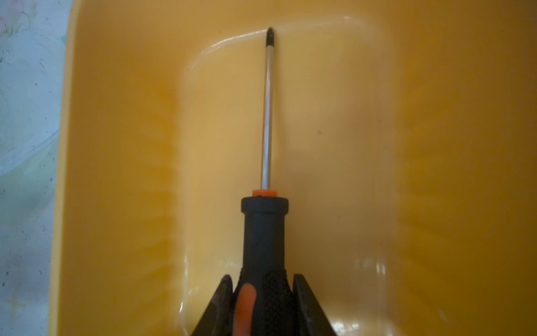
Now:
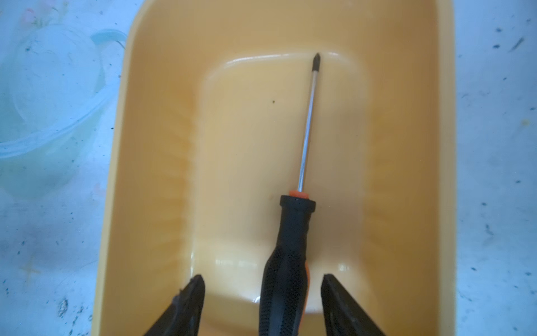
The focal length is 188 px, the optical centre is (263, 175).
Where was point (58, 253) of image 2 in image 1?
[42, 284]
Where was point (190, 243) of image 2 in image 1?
[180, 269]
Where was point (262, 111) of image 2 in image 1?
[256, 101]
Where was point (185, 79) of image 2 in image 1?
[159, 71]
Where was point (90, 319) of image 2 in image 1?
out of view
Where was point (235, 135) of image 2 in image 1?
[225, 134]
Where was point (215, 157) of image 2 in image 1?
[204, 163]
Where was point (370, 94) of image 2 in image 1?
[397, 63]
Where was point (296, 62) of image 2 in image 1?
[294, 35]
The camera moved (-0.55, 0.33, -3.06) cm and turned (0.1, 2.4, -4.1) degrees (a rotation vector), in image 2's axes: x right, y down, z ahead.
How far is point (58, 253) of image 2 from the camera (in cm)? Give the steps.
Match in image 1: (42, 284)
Lens distortion: small, but non-square pixels can throw off triangulation
Depth ≈ 19.6 cm
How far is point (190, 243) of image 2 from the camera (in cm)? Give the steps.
Match in image 1: (180, 269)
Lens distortion: small, but non-square pixels can throw off triangulation
Depth ≈ 16.1 cm
